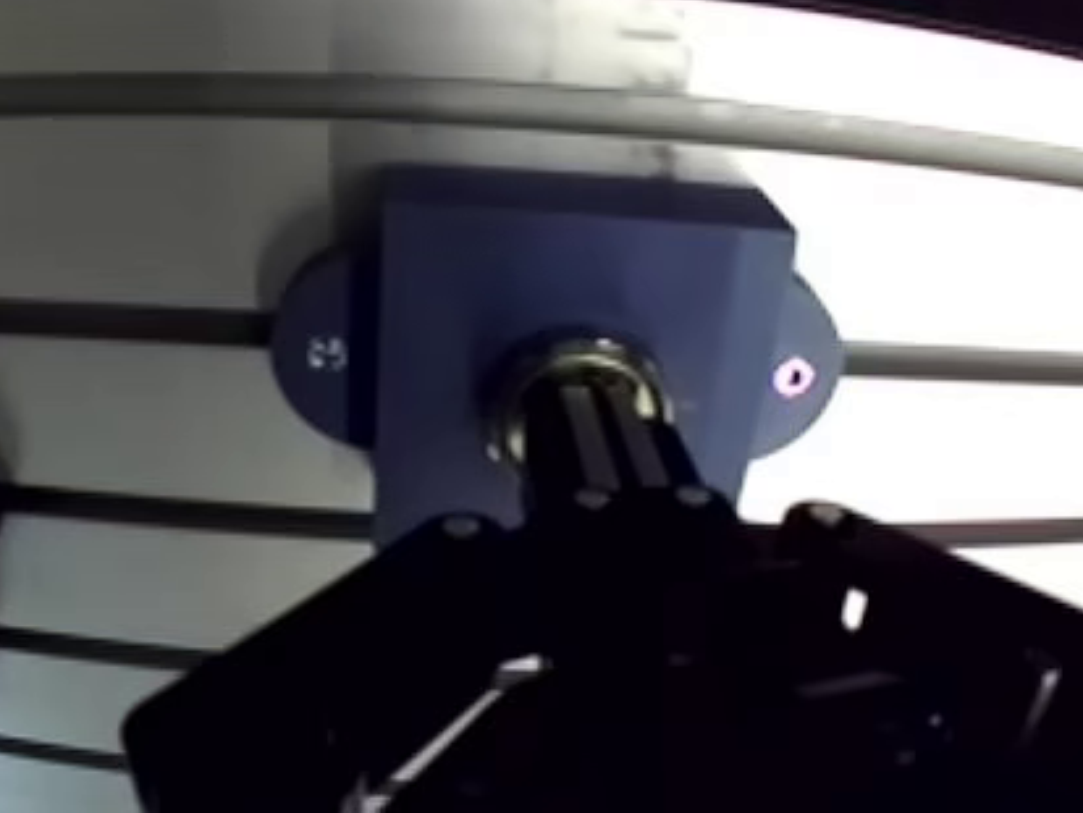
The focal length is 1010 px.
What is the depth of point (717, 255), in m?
0.173
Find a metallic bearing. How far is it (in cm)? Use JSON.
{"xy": [578, 357], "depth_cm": 17.7}
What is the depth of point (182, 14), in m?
0.180
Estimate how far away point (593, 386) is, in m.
0.174
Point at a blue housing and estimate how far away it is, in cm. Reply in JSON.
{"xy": [439, 274], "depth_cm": 17.5}
